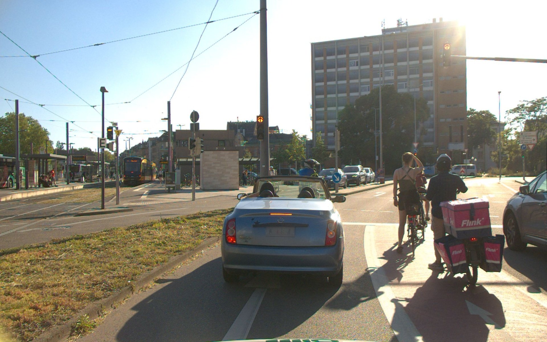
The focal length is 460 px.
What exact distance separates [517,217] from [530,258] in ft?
3.41

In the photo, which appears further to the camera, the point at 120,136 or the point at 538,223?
the point at 120,136

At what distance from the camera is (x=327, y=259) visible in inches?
223

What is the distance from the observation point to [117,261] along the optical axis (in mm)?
7078

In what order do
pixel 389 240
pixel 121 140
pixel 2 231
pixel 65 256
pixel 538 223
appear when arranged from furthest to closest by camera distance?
1. pixel 121 140
2. pixel 2 231
3. pixel 389 240
4. pixel 538 223
5. pixel 65 256

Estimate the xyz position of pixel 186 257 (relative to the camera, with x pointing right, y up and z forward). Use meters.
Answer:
(-1.53, -1.42, 7.68)

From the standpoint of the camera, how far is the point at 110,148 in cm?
2145

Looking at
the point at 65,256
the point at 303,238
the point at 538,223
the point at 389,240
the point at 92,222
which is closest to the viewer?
the point at 303,238

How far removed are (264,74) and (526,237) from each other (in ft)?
34.0

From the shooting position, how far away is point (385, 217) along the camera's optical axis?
1498cm

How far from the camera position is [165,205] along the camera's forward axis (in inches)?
842

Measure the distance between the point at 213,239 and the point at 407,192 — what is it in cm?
391

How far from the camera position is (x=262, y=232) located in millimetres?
5588

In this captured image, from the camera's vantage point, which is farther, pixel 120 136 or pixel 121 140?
pixel 120 136

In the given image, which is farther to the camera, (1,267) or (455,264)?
(1,267)

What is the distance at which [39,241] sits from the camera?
10351 mm

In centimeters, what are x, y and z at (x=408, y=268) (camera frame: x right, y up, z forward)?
(209, -152, 739)

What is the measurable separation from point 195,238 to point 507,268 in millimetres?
5743

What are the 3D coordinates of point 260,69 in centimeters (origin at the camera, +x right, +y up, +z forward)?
(-62, 338, 1650)

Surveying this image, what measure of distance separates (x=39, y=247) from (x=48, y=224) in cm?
627

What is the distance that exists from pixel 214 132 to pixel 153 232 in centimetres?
6301

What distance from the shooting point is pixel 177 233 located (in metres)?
9.93

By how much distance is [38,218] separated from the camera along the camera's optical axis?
16.0 metres
